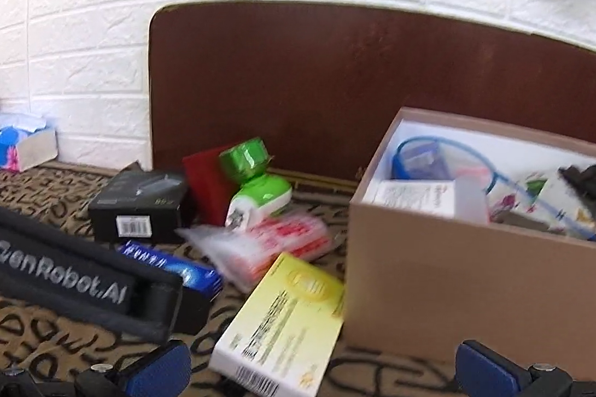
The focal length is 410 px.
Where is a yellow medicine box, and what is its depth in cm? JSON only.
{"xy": [284, 325], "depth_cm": 26.5}
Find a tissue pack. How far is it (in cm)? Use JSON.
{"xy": [19, 144], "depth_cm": 54.4}
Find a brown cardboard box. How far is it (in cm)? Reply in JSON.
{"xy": [526, 318], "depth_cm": 24.5}
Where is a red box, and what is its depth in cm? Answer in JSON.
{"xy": [207, 180], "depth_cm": 39.8}
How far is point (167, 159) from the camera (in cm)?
58.1
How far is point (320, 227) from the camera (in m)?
0.39
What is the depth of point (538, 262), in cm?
22.2
